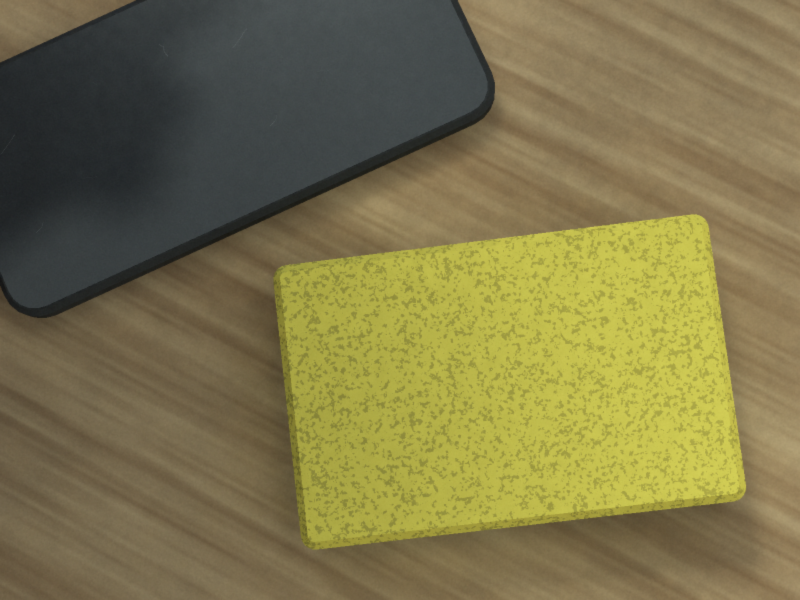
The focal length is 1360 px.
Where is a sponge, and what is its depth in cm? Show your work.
Pixel: (507, 383)
Edge pixels: (287, 408), (726, 356)
Size in the image = √((726 − 287)² + (408 − 356)²) = 442 px
Real size ≈ 10.9 cm
Distance = focal length × real size / size in the image = 1360 × 10.9 / 442 = 33.5 cm
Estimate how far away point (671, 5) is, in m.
0.369
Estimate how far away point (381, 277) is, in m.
0.339
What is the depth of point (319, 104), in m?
0.363
